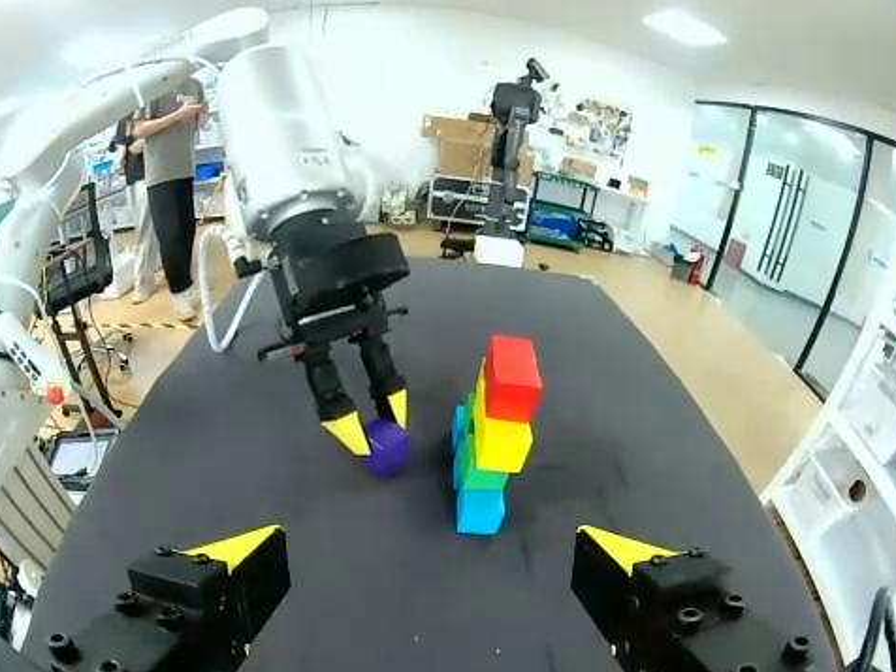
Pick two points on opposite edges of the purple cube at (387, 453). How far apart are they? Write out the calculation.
Physical span ≈ 4.4 cm
Opposite edges: (387, 420), (387, 475)
Apparent span = 475 − 420 = 55 px
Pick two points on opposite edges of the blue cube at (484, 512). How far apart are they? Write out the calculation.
Physical span ≈ 3.5 cm
Opposite edges: (456, 512), (505, 512)
Apparent span = 505 − 456 = 49 px
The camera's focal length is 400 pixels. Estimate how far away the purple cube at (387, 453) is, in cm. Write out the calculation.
Distance = focal length × physical span ÷ apparent span = 400 × 4.4 ÷ 55 = 32.0 cm
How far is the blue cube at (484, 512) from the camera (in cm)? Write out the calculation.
Distance = focal length × physical span ÷ apparent span = 400 × 3.5 ÷ 49 = 28.6 cm
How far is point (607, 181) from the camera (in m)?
3.981
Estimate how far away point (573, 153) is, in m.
3.779
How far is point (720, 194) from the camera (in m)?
3.387
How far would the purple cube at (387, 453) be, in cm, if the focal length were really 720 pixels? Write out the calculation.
Distance = focal length × physical span ÷ apparent span = 720 × 4.4 ÷ 55 = 57.6 cm
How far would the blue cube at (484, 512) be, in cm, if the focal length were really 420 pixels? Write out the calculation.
Distance = focal length × physical span ÷ apparent span = 420 × 3.5 ÷ 49 = 30.0 cm
